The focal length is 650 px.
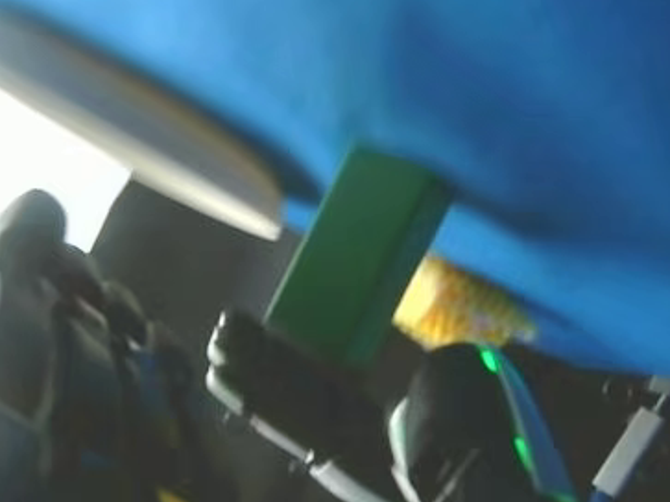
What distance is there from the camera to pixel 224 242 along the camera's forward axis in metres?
0.534

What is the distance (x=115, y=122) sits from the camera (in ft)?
0.722

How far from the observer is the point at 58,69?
8.36 inches

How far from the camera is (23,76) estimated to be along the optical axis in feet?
0.698

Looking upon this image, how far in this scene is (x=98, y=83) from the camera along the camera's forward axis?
0.216 meters

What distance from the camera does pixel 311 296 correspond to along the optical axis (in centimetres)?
15.5

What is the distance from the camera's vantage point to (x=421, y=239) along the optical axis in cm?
15.8

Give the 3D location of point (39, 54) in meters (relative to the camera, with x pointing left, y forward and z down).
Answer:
(0.099, 0.213, -0.066)

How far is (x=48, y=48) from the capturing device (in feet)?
0.704

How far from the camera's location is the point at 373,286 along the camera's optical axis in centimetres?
15.2
